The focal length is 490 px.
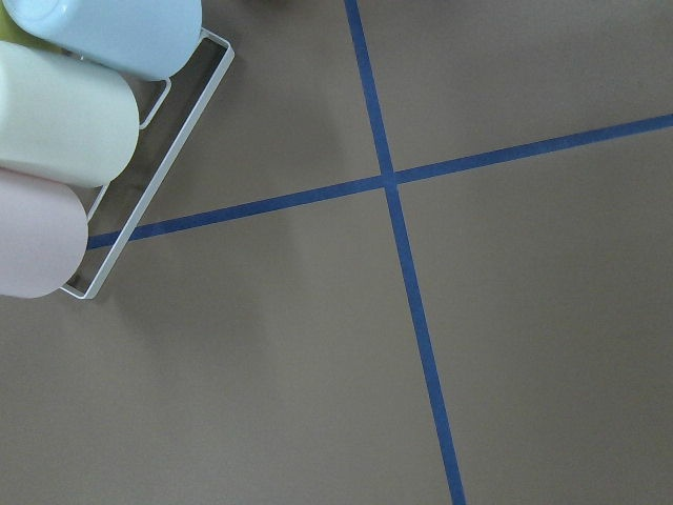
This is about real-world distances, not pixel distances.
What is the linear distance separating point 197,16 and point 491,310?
11.38 inches

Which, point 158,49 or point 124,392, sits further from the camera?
point 124,392

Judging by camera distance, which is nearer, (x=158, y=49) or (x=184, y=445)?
(x=158, y=49)

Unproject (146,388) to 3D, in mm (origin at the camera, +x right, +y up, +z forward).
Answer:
(-150, -105, 385)

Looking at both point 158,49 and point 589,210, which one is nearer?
point 158,49

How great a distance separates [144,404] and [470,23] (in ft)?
1.31

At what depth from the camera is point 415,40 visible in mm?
394

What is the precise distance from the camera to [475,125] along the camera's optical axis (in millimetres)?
388

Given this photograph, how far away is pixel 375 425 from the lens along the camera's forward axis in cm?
37.6

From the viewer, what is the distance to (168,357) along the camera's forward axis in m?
0.39

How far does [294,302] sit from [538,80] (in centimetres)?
26.1

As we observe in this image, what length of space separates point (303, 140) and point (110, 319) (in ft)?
0.69

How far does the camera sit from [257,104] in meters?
0.40

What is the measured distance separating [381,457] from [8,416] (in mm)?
297

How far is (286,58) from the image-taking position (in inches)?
15.68

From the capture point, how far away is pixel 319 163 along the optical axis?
39.2cm

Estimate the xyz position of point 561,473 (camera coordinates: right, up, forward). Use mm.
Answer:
(168, -164, 367)

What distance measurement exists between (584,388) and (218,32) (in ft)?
1.33

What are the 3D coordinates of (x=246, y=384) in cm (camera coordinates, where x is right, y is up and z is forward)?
(-7.1, -10.1, 38.2)

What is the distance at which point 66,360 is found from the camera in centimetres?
38.9

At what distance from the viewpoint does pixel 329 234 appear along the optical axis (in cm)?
38.7
